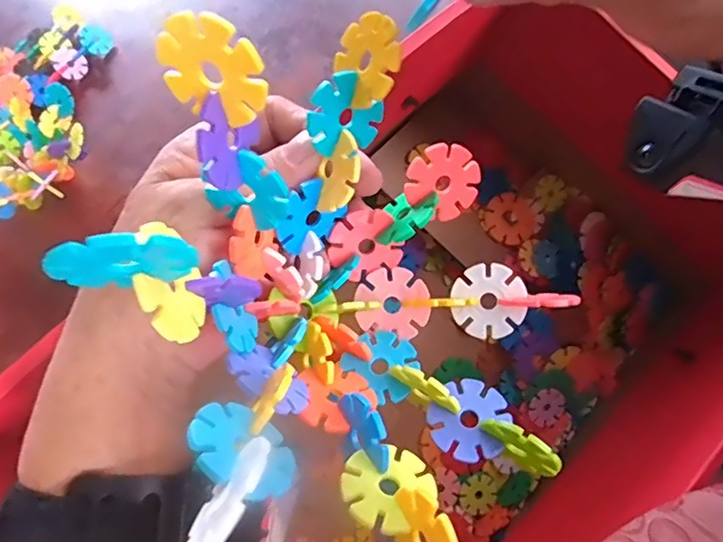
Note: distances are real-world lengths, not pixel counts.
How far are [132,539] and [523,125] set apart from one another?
1.251ft

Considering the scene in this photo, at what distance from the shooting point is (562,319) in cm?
43.5

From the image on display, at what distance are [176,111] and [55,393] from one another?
1.393 feet

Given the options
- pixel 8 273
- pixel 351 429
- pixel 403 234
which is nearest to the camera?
pixel 351 429

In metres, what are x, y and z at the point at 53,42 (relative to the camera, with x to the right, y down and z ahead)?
(-0.326, -0.243, 0.601)

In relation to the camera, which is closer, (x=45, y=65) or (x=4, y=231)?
(x=4, y=231)

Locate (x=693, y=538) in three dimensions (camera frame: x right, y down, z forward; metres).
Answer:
(0.149, 0.120, 0.231)

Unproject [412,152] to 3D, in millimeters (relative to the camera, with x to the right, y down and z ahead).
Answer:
(42, -95, 437)

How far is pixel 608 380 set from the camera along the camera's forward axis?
414 mm

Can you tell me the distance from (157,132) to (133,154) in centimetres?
3.2

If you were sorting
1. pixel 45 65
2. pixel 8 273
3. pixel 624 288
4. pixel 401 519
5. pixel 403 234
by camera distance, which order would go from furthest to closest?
pixel 45 65 > pixel 8 273 > pixel 624 288 > pixel 403 234 > pixel 401 519

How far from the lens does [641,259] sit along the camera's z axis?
44.5cm

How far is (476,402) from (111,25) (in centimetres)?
61.7

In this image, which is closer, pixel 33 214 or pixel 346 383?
pixel 346 383

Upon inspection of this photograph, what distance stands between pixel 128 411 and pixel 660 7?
209 mm

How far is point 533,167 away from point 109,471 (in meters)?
0.396

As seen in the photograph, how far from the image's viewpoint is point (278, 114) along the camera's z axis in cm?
22.3

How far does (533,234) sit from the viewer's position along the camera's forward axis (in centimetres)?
44.4

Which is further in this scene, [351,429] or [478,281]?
[478,281]

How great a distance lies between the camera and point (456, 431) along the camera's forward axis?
203 millimetres

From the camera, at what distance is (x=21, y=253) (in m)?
0.531

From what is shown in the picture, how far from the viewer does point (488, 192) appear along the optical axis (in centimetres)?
43.4

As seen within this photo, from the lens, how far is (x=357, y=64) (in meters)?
0.198
